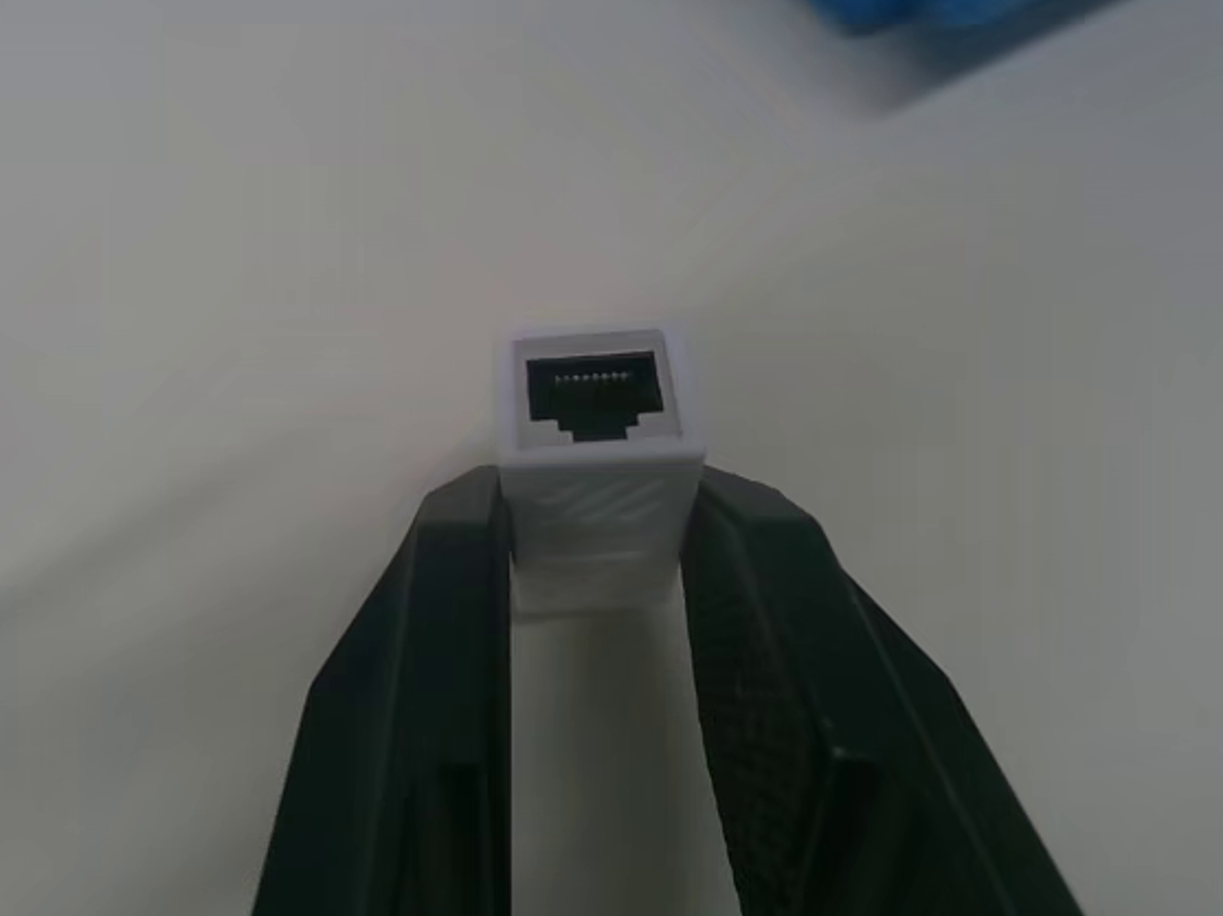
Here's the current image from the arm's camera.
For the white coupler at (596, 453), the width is 1.9 cm.
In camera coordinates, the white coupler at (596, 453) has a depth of 8.4 cm.
